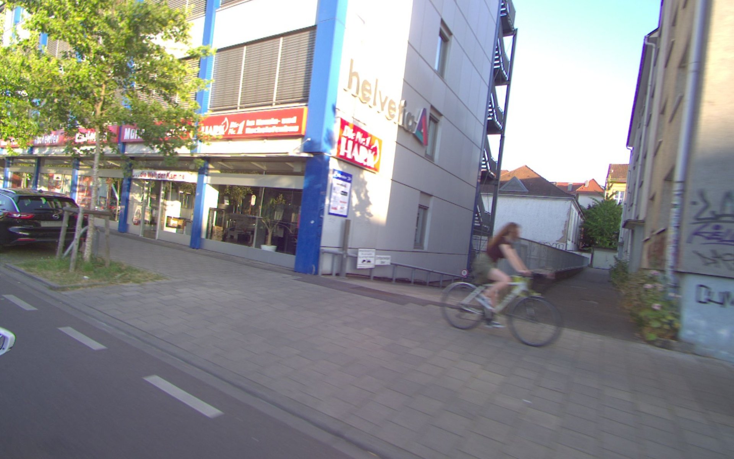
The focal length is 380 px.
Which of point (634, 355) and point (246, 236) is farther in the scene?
point (246, 236)

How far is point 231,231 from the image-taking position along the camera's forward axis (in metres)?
22.0

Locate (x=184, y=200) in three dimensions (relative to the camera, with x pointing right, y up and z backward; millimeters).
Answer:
(-8191, 1691, -16778)

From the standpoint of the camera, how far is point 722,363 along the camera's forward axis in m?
5.57

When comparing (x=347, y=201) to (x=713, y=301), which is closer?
(x=713, y=301)

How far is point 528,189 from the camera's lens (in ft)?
172

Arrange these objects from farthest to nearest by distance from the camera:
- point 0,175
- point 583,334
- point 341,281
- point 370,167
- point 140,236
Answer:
point 0,175 → point 140,236 → point 370,167 → point 341,281 → point 583,334

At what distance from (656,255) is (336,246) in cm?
812

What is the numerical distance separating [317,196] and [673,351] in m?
7.78

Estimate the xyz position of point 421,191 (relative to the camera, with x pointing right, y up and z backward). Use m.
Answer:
(2.10, 1.83, -14.95)

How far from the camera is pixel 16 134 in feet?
40.9

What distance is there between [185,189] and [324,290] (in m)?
12.5

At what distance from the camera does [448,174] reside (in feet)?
55.8

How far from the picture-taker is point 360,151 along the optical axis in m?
10.8

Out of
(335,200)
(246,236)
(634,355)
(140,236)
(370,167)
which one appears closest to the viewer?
(634,355)

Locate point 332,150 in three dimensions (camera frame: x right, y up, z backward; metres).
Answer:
(-0.96, 2.28, -9.96)

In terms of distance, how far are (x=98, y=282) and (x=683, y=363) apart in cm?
946

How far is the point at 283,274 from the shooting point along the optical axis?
977 cm

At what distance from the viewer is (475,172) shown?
20260mm

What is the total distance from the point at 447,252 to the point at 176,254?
11712 millimetres

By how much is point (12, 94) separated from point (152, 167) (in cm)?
524

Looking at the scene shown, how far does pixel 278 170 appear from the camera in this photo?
1307 centimetres

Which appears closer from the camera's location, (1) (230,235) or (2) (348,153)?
(2) (348,153)
